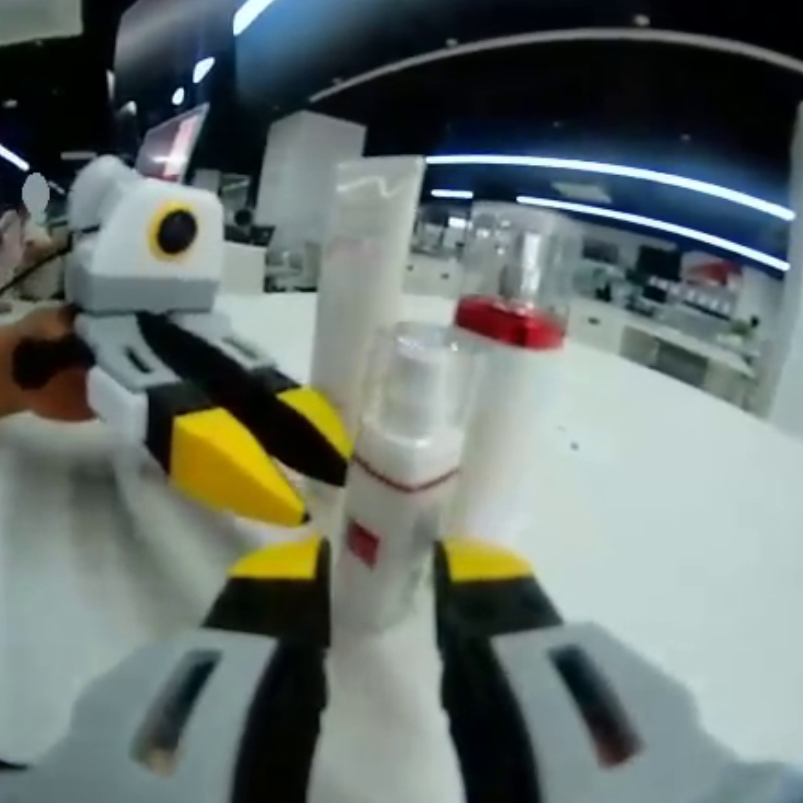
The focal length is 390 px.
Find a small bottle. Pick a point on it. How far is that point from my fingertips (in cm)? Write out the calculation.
Where the fingertips would meet: at (414, 532), depth ≈ 12.8 cm
Small bottle: at (407, 458), depth ≈ 10.3 cm
Ahead = object depth − fingertip depth = 10.3 − 12.8 = -2.5 cm
Right of the fingertips ≈ -0.5 cm
Down from the fingertips ≈ -3.3 cm
Total distance = √(ahead² + right² + down²) = √((-2.5)² + (-0.5)² + (-3.3)²) = 4.2 cm
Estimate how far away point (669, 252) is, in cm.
367.6
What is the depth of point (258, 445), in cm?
11.6
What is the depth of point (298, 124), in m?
4.171
